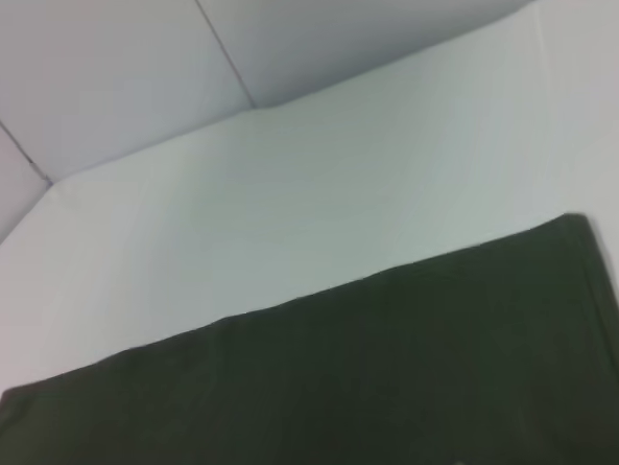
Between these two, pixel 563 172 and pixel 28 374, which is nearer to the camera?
pixel 563 172

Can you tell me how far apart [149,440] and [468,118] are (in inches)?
16.27

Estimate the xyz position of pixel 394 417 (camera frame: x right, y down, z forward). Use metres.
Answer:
(0.051, 0.111, 0.380)

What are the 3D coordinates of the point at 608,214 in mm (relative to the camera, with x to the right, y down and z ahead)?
(204, -12, 434)

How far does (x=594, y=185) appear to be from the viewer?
1.520ft

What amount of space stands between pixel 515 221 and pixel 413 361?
0.141 m

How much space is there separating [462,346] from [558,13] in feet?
1.618

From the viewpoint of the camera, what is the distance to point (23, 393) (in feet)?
1.957

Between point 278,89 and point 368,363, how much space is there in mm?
563

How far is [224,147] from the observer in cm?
86.3

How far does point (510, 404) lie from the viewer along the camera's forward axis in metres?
0.351

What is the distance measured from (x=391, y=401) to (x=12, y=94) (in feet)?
2.655

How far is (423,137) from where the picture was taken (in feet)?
2.092

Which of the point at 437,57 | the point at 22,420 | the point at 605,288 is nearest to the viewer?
the point at 605,288

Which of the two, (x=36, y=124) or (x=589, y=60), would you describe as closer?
(x=589, y=60)

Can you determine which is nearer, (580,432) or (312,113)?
(580,432)

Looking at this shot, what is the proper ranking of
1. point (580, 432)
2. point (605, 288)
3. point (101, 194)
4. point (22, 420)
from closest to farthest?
point (580, 432), point (605, 288), point (22, 420), point (101, 194)

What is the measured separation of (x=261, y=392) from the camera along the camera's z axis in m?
0.450

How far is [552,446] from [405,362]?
11.1cm

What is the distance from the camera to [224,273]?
23.75 inches

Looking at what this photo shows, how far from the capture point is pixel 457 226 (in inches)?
19.61

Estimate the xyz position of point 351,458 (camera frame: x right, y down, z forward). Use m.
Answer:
(0.024, 0.132, 0.371)

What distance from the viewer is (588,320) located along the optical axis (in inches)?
14.67
